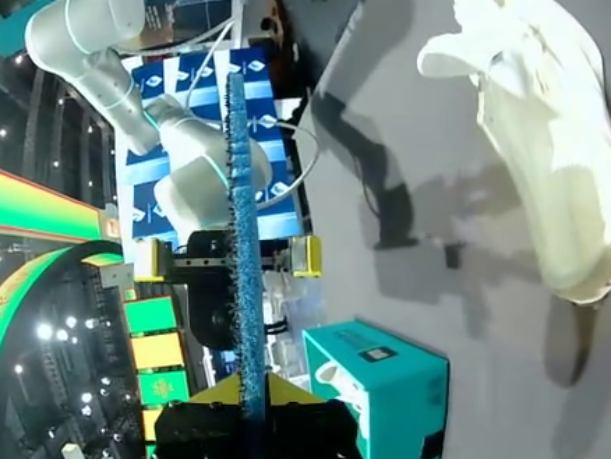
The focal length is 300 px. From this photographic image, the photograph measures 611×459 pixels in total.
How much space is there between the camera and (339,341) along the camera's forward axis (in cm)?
55.2

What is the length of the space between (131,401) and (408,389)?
26.819ft

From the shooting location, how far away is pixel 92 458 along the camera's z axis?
138.79 inches

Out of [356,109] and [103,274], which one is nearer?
[356,109]

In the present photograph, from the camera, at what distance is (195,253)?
0.243m

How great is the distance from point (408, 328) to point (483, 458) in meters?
0.269

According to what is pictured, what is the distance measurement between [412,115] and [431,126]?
0.046 meters

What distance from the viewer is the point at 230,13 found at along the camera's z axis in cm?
444.2

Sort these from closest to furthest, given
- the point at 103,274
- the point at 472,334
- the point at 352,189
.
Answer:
the point at 472,334 < the point at 352,189 < the point at 103,274

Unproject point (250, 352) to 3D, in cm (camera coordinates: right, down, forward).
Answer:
(-1.6, 3.7, 8.3)

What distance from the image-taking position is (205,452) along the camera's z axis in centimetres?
6.3

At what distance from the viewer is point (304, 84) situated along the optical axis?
296.7cm

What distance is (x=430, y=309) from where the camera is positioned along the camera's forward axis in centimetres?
41.6

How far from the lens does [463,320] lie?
341 mm

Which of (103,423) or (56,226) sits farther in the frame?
(103,423)

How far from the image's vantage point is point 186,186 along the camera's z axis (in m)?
0.362

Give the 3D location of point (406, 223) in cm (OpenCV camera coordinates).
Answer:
(16.5, -1.2, 46.3)

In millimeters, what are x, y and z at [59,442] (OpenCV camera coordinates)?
(-4448, 3840, 2861)

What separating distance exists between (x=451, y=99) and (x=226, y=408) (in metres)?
0.380

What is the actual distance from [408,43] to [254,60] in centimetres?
270.0

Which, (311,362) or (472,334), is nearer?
(472,334)

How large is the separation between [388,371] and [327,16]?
8.908 feet

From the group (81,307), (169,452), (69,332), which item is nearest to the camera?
(169,452)
